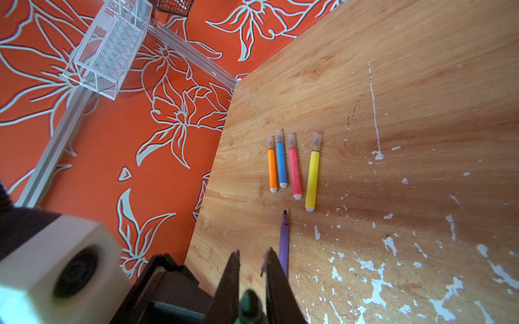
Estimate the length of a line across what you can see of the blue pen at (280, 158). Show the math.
Physical size ≈ 13.6 cm
Endpoints: (278, 129), (283, 188)
Apparent size = √((283 − 278)² + (188 − 129)²) = 59 px
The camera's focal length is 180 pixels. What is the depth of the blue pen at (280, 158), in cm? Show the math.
Distance = focal length × physical size ÷ apparent size = 180 × 13.6 ÷ 59 = 41.5 cm
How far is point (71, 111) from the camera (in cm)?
49.1
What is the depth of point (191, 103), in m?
0.721
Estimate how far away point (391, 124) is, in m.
0.254
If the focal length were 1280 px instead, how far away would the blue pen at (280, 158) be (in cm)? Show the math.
Distance = focal length × physical size ÷ apparent size = 1280 × 13.6 ÷ 59 = 295.1 cm
